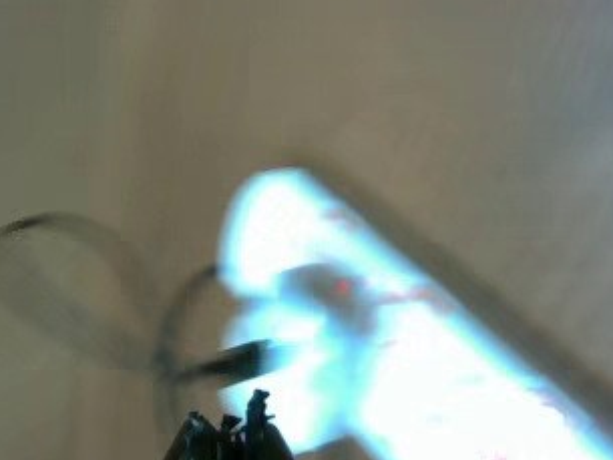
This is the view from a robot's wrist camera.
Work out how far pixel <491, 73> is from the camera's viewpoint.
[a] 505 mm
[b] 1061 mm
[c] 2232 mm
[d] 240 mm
d
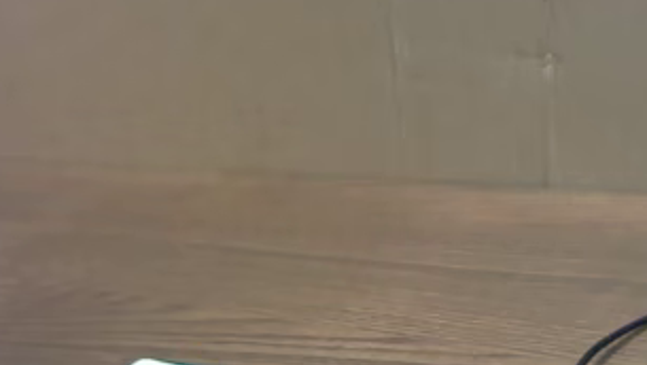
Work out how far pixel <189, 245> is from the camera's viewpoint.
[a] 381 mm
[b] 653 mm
b
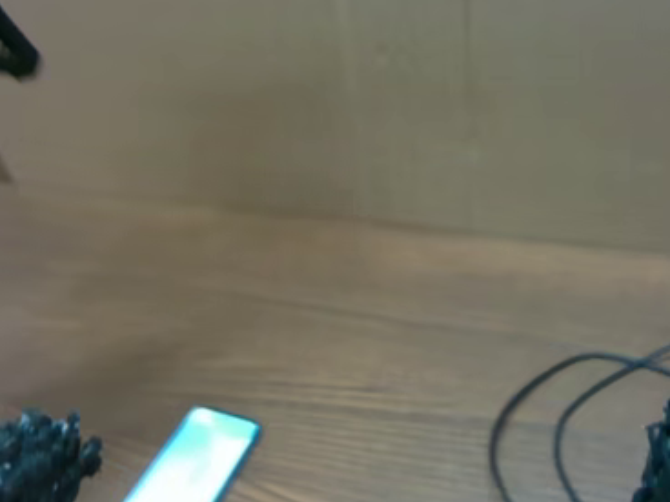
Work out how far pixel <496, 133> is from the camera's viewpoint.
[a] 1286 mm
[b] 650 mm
b
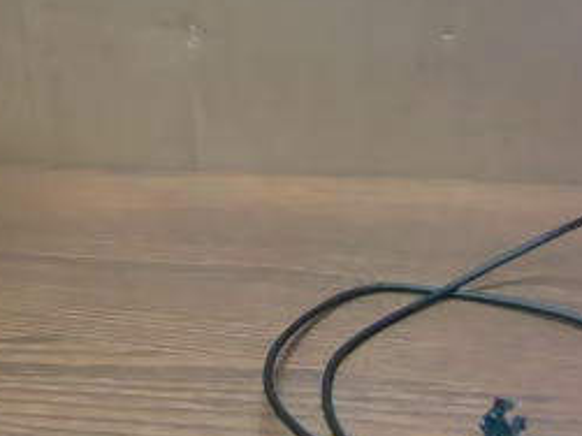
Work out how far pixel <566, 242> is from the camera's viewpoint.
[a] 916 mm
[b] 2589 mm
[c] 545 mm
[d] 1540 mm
c
